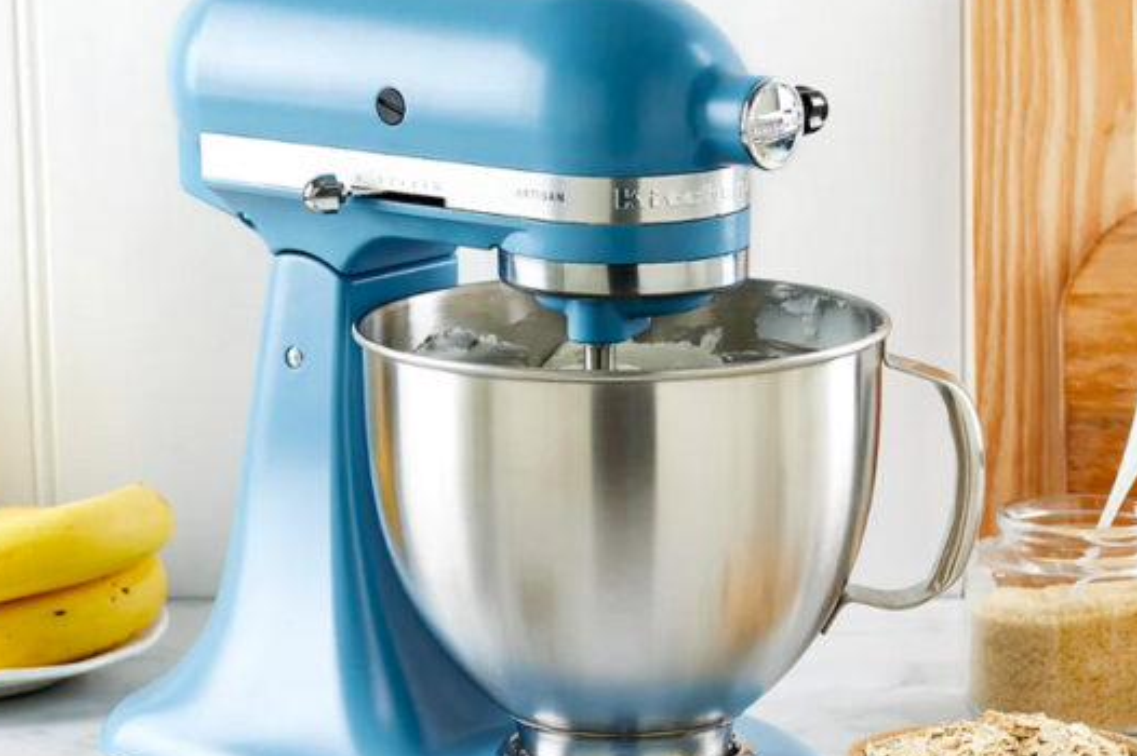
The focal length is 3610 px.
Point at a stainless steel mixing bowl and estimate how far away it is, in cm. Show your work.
Pixel: (636, 506)
Edges: (383, 519), (978, 493)
Span in pixels = sqrt((978 - 383)^2 + (519 - 493)^2) = 596 px
Physical span: about 23.0 cm
Depth = focal length * physical span / span in pixels = 3610 * 23.0 / 596 = 139.3 cm
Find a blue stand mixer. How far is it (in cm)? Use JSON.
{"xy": [515, 417], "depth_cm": 137.8}
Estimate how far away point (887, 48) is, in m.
1.734
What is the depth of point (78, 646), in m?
1.608
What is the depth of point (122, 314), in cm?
175.6
